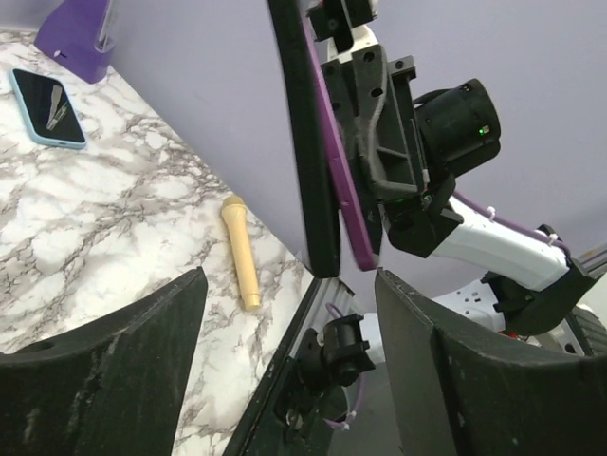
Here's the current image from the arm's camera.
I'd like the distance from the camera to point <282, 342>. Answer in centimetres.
64.9 cm
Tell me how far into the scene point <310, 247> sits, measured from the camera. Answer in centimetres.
15.7 cm
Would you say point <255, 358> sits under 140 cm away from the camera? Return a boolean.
True
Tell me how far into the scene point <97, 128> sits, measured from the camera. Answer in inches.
25.1 in
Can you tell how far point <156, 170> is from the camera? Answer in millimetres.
683 mm
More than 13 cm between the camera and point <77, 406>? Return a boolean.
False
